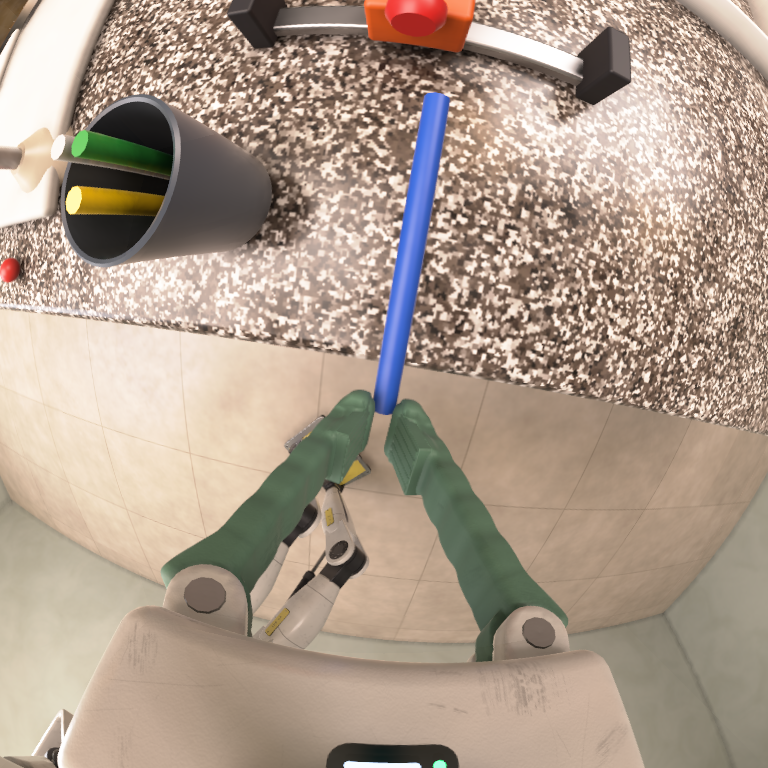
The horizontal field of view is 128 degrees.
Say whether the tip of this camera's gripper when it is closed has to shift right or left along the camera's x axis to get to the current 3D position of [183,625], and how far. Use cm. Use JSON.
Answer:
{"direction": "left", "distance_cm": 3.2}

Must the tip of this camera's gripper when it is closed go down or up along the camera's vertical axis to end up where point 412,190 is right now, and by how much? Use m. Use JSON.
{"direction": "up", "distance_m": 0.103}

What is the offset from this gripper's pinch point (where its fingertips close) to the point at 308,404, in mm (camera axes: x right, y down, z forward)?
(-282, 57, 1094)

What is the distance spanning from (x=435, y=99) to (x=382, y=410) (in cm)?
14.9

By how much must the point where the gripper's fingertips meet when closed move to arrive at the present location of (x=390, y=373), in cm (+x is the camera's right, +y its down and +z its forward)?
(0.5, -2.5, -1.7)

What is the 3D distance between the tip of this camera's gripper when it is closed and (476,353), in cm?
12.8

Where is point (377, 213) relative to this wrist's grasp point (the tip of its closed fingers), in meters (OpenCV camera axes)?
(-0.003, -0.145, 0.056)

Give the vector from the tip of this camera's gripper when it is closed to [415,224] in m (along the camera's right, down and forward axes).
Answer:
(0.015, -0.088, -0.041)

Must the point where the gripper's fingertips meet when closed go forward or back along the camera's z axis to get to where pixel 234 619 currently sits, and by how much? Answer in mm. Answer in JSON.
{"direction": "back", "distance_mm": 123}

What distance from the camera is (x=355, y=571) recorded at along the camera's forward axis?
85.1cm

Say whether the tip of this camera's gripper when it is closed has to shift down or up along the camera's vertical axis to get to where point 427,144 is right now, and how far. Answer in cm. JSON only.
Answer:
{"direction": "up", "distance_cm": 12.3}

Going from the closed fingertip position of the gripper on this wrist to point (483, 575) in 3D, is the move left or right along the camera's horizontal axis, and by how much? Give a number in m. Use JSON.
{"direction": "right", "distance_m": 0.031}

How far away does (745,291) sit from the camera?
0.735ft

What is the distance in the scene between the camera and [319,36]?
17.2 cm

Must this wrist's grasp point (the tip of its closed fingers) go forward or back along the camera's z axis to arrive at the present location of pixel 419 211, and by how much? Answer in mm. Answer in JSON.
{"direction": "back", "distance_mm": 43}

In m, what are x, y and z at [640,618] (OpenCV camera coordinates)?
(2.362, 2.159, 1.997)

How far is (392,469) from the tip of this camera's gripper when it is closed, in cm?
123.4

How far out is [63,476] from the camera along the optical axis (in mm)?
1562
